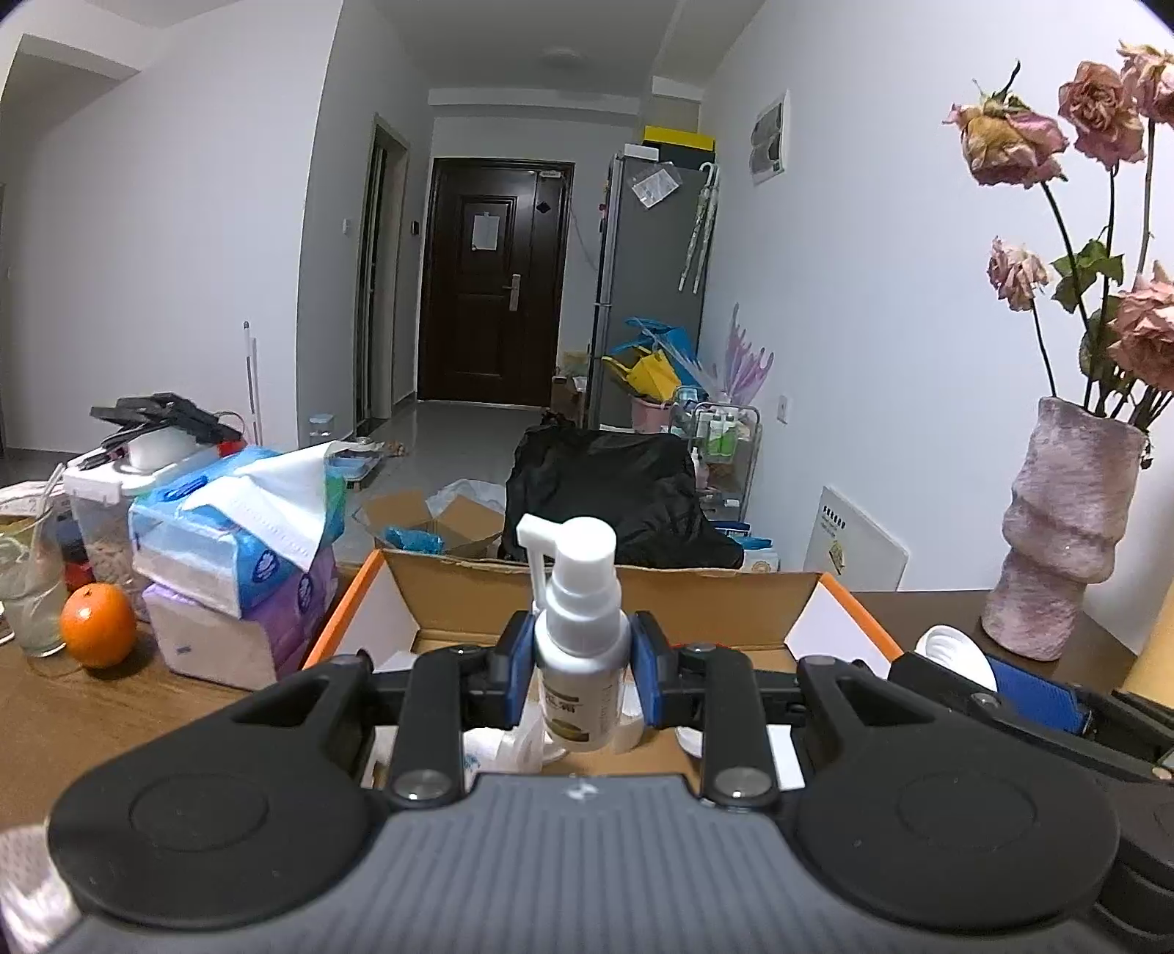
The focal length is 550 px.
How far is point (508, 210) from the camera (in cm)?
402.5
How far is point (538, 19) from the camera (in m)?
2.325
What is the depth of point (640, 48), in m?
2.627
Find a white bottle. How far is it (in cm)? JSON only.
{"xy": [580, 630], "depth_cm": 12.2}
